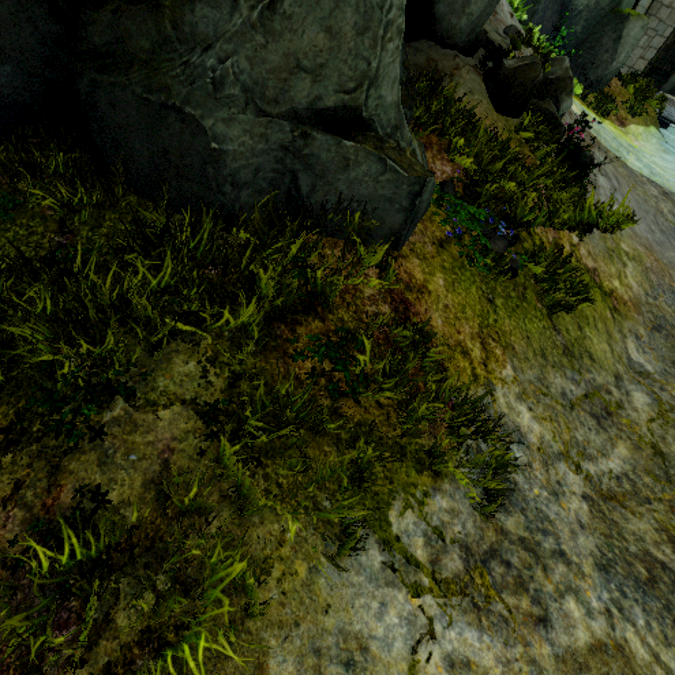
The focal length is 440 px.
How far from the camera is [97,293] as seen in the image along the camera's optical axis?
9.21 feet

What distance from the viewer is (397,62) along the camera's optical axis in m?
3.53

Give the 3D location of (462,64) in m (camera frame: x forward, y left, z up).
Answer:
(6.72, -1.92, 4.22)

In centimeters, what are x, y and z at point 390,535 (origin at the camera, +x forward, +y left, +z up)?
(269, -31, -117)

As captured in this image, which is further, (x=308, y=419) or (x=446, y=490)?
(x=446, y=490)

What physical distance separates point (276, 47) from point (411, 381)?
2587mm

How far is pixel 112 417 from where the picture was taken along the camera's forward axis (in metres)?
2.45

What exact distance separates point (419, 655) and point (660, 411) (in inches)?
176

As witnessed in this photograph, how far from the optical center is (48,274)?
9.18ft

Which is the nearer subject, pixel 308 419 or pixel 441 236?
pixel 308 419

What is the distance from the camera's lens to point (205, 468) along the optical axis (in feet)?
8.06

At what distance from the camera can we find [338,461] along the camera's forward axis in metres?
2.60

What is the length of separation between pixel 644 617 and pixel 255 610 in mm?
2791

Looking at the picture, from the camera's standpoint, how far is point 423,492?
2.96m

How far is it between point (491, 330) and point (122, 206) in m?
3.67

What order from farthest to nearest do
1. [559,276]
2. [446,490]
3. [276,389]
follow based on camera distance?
[559,276], [446,490], [276,389]

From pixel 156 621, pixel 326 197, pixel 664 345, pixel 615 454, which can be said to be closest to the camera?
pixel 156 621

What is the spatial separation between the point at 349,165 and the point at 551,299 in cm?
298

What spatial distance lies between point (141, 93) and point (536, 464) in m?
4.30

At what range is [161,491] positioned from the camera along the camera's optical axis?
2.26m

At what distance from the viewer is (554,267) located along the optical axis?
545 cm

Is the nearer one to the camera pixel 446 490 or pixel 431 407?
pixel 446 490

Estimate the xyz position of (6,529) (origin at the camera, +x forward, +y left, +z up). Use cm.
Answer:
(203, 160, -92)
